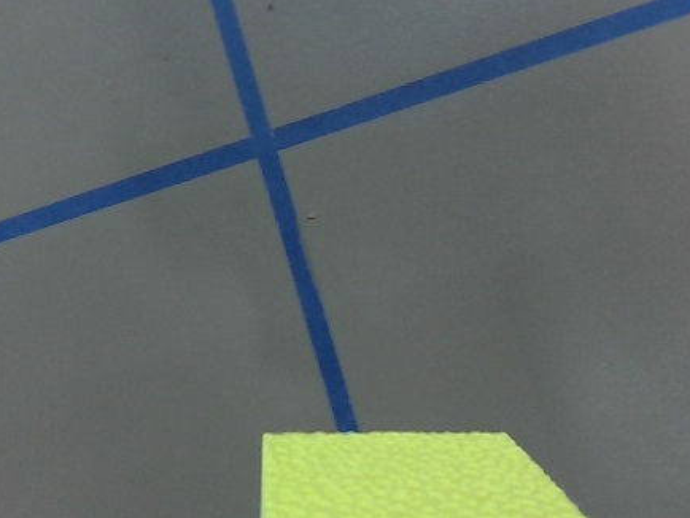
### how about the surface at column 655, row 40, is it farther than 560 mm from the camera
No

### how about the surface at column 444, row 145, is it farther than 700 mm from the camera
No

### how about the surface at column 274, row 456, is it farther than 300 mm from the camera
No

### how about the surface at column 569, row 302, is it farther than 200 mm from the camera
Yes

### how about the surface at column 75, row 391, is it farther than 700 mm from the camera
No

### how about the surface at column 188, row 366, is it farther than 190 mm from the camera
Yes

